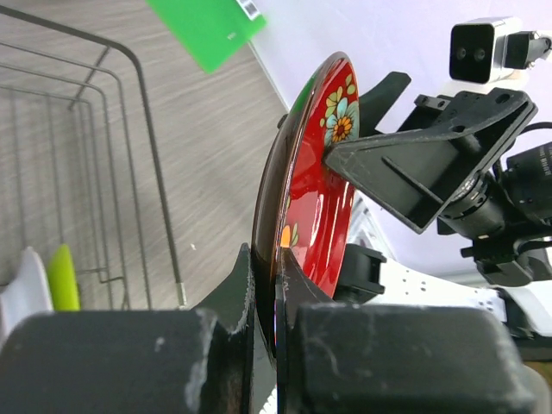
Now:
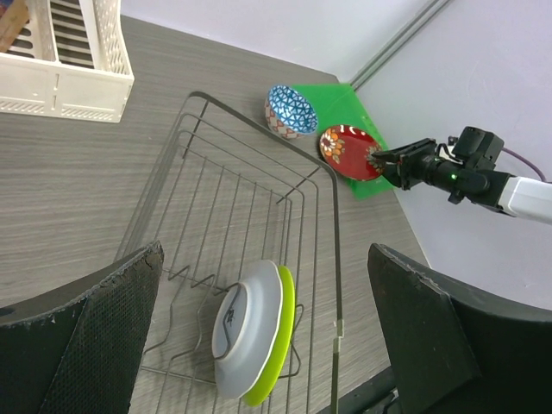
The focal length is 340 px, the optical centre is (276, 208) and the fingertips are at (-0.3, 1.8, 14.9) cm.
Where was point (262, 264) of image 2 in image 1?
[24, 260]
